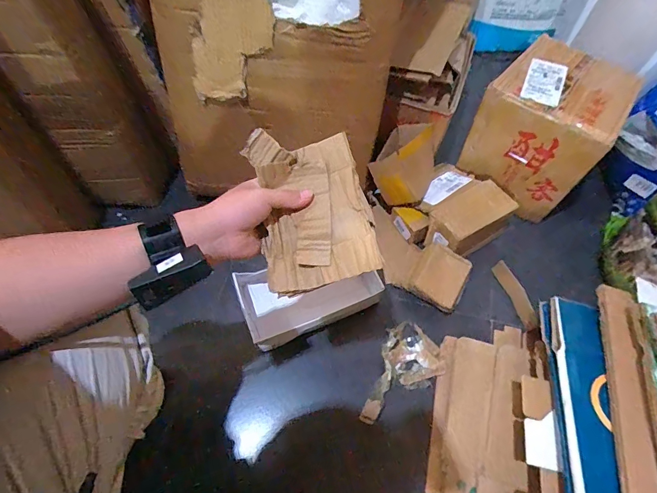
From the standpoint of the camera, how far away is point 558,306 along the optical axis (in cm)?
67.1

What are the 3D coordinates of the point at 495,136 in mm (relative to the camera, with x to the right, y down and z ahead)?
(414, -273, 953)

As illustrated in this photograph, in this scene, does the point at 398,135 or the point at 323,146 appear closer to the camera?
the point at 323,146

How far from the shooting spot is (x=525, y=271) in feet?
3.56

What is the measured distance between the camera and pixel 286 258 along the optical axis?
43.9 cm

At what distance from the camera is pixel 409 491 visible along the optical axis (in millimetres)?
715

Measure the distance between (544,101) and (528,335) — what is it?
0.50 metres

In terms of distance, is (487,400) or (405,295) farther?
(405,295)

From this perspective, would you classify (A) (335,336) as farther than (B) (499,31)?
No

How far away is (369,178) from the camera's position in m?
0.99

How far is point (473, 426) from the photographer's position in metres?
0.73

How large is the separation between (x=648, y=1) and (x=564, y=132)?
429 millimetres

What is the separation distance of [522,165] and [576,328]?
421 millimetres

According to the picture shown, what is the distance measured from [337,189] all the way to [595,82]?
0.75 metres

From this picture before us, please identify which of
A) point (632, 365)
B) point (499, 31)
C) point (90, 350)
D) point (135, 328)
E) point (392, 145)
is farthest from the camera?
point (499, 31)

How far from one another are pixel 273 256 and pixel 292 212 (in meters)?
0.06

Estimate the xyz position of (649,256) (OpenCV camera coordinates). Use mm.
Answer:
(635, 19, 759)

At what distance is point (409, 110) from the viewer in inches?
39.75

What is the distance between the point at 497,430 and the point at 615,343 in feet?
0.85

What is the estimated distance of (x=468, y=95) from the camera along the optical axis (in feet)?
4.99

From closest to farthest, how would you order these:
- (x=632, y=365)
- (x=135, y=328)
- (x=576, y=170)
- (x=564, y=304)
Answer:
1. (x=135, y=328)
2. (x=632, y=365)
3. (x=564, y=304)
4. (x=576, y=170)

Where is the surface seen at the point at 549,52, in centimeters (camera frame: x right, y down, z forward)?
(52.2, -45.9, 90.6)

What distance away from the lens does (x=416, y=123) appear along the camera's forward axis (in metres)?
1.05
